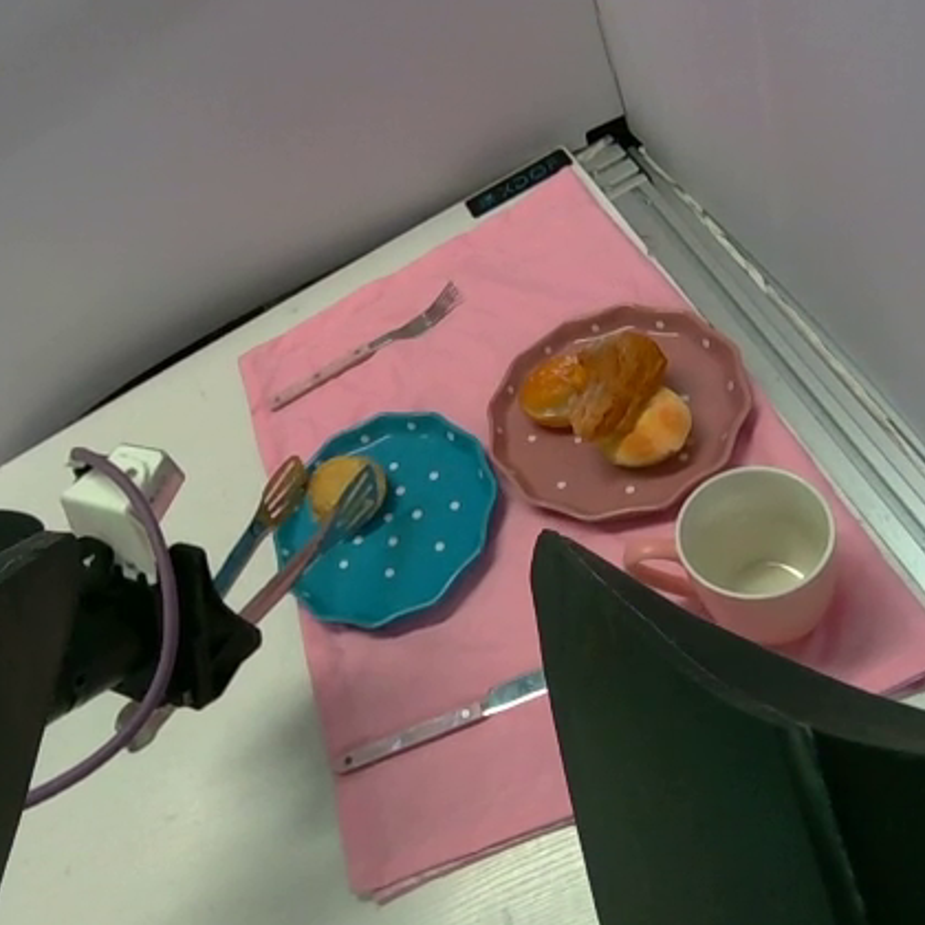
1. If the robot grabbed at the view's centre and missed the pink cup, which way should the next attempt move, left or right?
Right
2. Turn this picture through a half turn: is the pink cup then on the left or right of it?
Left
